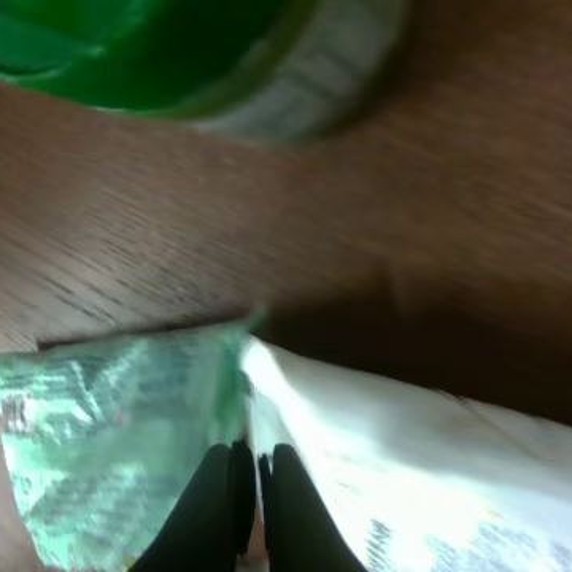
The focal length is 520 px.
Imagine wiping the image blank with a sideways stroke beginning at the left border. Does the teal packet near (119, 405) vanish ahead of the centre point?
yes

Which direction, right or left, would you tug the green lid near (119, 54) to get it farther from the middle of the image?
left

Suppose the teal packet near (119, 405) and the green-lidded jar near (247, 69) trade spots. Would the teal packet near (119, 405) then be the one farther right in the image?
yes

If a portrait-mode effect kept the foreground crisp and blurred the background, which of the green-lidded jar near (247, 69) or the teal packet near (119, 405) would end up blurrier?
the teal packet

Is pulling the green-lidded jar near (247, 69) to the right in the photo a way to move it away from the green lid near (119, 54)?
yes

If the true camera distance of the teal packet near (119, 405) were mistakenly recorded as the distance of the green-lidded jar near (247, 69), would the recorded value for the green-lidded jar near (247, 69) be too low or too high?
too high

